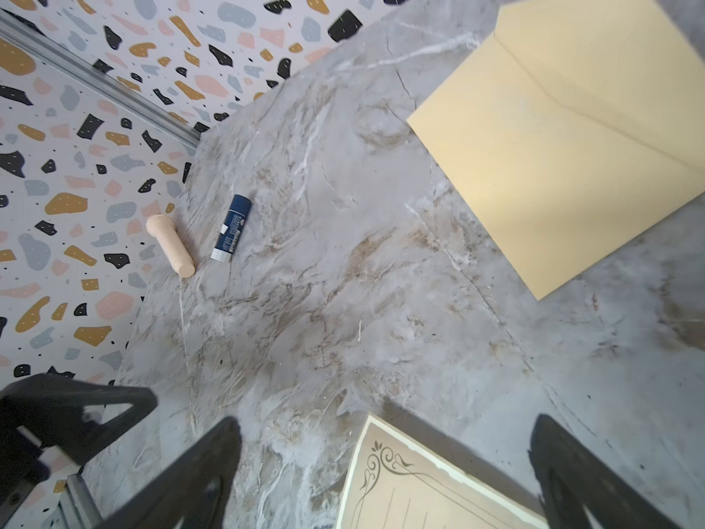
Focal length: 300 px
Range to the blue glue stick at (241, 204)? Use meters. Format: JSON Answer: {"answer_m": 0.451}
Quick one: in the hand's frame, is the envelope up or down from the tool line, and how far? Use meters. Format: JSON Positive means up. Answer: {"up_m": 0.073}
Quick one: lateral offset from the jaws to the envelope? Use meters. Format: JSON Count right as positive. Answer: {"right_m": 0.139}
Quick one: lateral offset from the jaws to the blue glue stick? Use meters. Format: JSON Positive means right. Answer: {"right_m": -0.215}
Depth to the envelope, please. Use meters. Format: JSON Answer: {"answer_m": 0.206}
